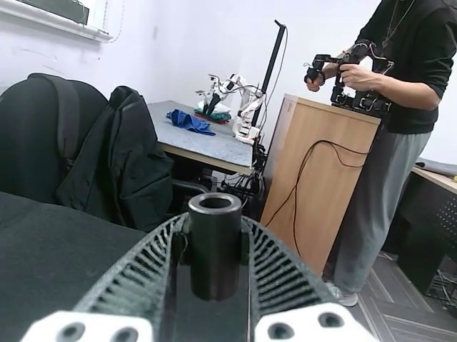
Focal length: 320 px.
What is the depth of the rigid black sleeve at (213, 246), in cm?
12.1
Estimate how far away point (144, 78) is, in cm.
152.1
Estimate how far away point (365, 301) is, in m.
1.44
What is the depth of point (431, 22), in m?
0.87
